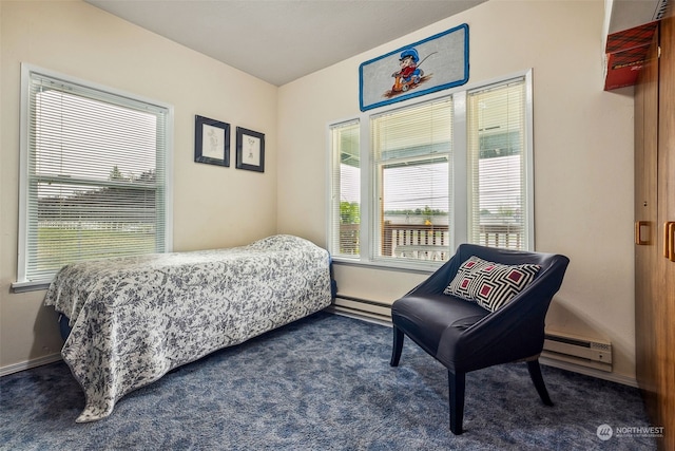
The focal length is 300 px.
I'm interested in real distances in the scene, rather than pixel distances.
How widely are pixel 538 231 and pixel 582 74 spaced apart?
108 cm

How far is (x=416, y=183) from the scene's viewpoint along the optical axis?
9.30 feet

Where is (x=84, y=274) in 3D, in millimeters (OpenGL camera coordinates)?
(-1544, -296, -1812)

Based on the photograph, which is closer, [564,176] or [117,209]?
[564,176]

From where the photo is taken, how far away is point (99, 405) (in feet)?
5.04

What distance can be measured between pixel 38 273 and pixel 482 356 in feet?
9.62

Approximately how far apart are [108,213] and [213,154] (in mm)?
1113

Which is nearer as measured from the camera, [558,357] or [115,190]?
[558,357]

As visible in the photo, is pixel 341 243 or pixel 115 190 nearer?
pixel 115 190

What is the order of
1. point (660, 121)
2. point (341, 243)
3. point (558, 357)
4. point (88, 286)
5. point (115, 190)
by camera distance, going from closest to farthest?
point (660, 121) < point (88, 286) < point (558, 357) < point (115, 190) < point (341, 243)

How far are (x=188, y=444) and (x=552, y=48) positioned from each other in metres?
3.20

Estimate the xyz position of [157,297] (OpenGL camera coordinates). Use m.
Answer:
(-1.08, -0.43, -1.78)

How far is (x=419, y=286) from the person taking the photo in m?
2.11

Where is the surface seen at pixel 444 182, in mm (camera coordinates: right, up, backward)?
(959, 387, -2654)

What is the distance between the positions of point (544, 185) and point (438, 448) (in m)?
1.83

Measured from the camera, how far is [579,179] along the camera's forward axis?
2.00 m

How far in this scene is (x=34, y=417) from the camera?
151 centimetres

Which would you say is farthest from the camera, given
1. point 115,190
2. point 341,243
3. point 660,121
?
point 341,243

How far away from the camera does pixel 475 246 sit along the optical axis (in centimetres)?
214

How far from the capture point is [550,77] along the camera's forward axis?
6.86 feet

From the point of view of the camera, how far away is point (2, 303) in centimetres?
197

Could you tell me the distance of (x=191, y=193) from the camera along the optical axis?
2973mm

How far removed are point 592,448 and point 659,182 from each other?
3.90ft
